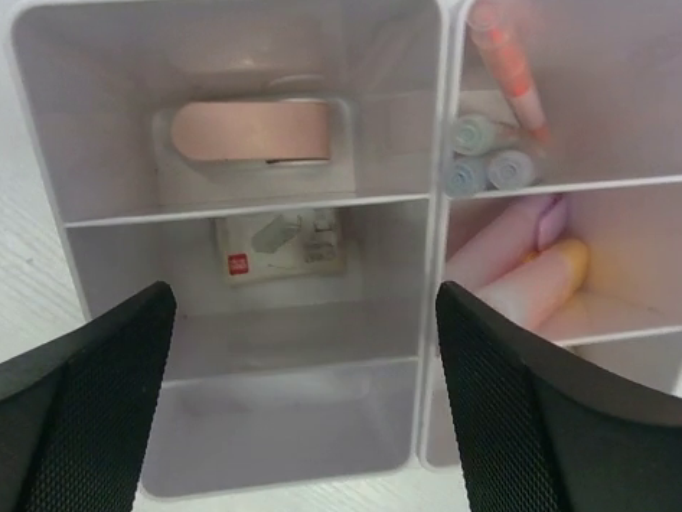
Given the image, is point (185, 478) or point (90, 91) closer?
point (90, 91)

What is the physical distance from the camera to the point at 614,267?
0.723ft

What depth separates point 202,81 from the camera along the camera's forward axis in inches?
7.90

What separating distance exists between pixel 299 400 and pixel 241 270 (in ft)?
0.228

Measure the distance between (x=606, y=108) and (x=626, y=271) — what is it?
6.2 centimetres

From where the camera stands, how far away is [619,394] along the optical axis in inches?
3.13

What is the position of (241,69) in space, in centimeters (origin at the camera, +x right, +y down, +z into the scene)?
(-3.4, -6.4, 18.9)

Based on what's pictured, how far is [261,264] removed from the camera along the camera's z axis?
23.6 centimetres

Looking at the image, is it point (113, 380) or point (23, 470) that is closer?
point (23, 470)

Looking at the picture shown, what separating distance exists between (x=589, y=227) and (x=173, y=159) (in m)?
0.178

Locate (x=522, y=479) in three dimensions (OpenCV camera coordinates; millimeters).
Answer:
(30, 36, 94)

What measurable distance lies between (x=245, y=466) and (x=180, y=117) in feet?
0.425

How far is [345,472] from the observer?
7.83 inches

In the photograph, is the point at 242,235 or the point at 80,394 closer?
the point at 80,394

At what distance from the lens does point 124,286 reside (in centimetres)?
17.9

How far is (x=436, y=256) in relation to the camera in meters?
0.152

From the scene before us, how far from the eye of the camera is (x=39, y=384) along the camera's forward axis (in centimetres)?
8.2
